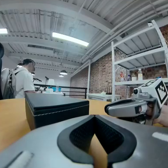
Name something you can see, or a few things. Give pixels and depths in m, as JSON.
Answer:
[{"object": "box", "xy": [57, 107], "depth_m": 0.150}]

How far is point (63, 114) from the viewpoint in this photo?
6.26 inches

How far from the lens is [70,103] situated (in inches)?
7.32

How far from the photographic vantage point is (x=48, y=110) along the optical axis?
0.439 feet

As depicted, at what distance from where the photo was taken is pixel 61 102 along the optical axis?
0.19 metres

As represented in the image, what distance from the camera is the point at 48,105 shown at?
0.466ft

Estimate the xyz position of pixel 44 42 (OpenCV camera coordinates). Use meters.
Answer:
(-1.757, -1.762, 2.373)

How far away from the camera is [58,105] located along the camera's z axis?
6.12 inches

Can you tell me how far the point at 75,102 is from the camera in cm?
20.1

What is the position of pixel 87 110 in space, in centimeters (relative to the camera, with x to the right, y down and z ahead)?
(1.2, 10.1, 23.3)

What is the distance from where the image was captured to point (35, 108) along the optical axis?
0.382ft
